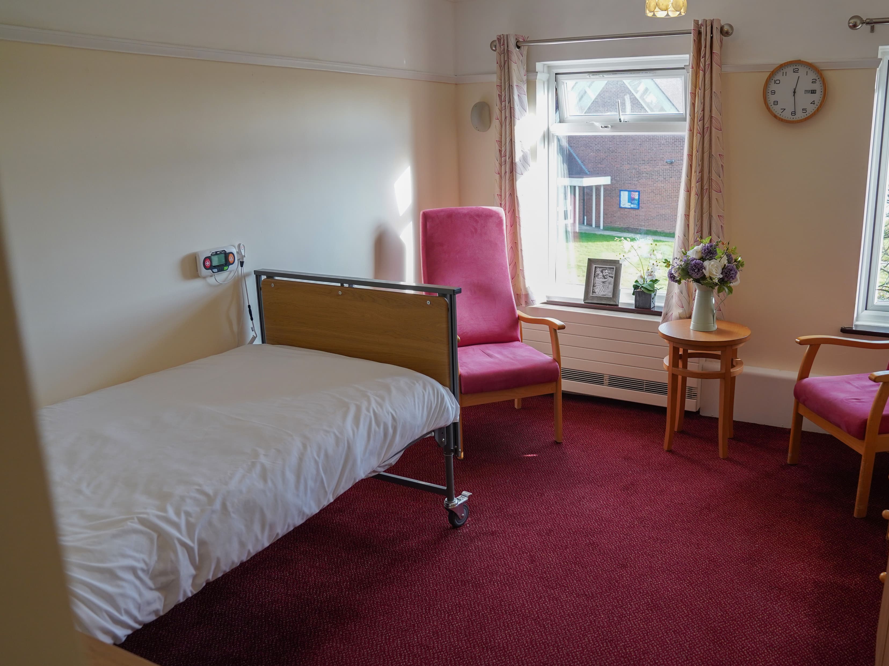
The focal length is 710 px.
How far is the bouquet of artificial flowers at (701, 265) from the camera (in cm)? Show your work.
Opposite edges: (668, 265), (739, 281)
True size ≈ 33.9 cm
Apparent size = √((739 - 668)² + (281 - 265)²) = 73 px
Distance = focal length · true size / apparent size = 710 · 33.9 / 73 = 329.7 cm
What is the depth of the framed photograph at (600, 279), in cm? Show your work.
Opposite edges: (602, 258), (602, 304)
True size ≈ 26.8 cm
Apparent size = 304 - 258 = 46 px
Distance = focal length · true size / apparent size = 710 · 26.8 / 46 = 413.7 cm
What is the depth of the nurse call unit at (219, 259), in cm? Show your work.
Opposite edges: (197, 265), (237, 257)
True size ≈ 16.6 cm
Apparent size = √((237 - 197)² + (265 - 257)²) = 41 px
Distance = focal length · true size / apparent size = 710 · 16.6 / 41 = 287.5 cm
